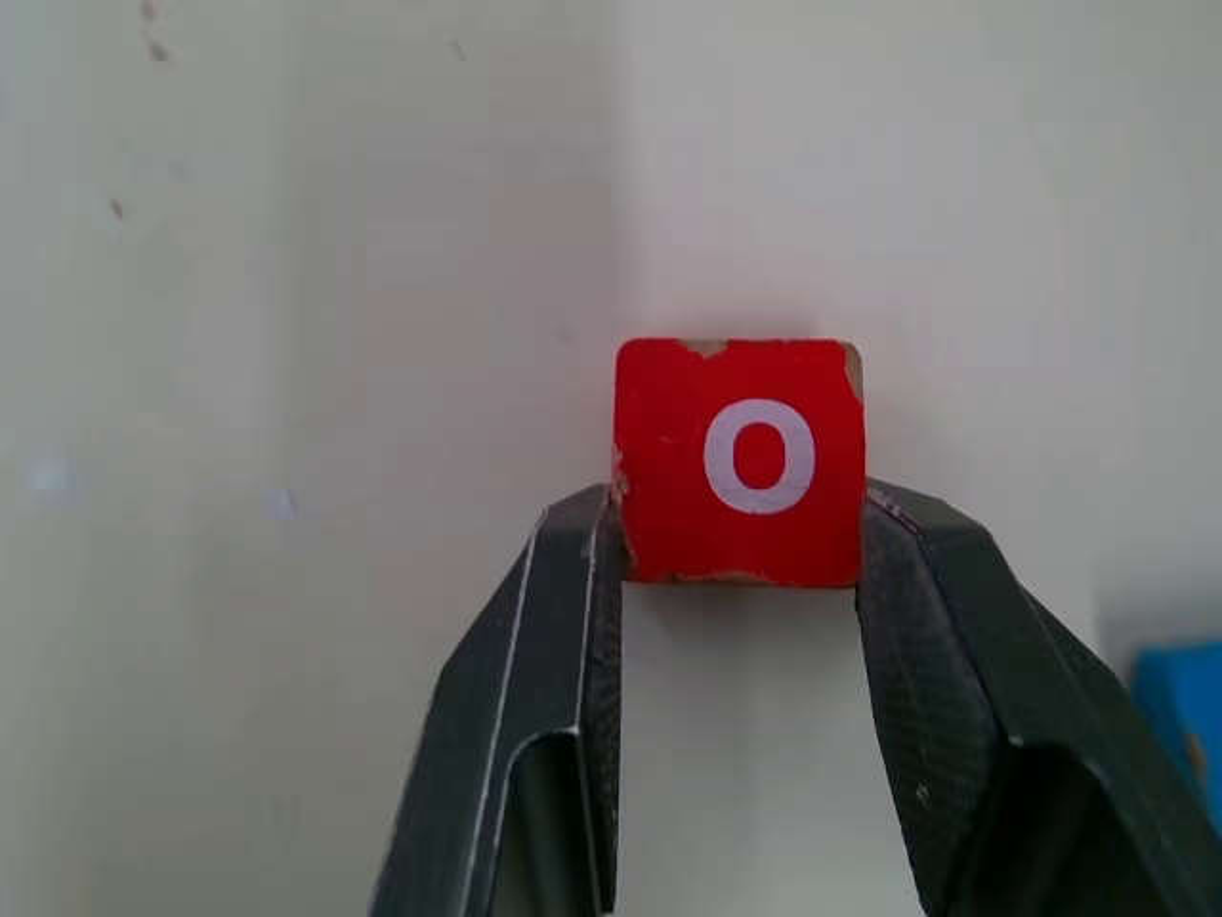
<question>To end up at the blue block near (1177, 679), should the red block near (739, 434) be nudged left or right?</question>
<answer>Right.</answer>
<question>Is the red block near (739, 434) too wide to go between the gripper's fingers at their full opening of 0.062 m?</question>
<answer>No.</answer>
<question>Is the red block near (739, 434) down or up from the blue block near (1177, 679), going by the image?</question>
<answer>Up.</answer>
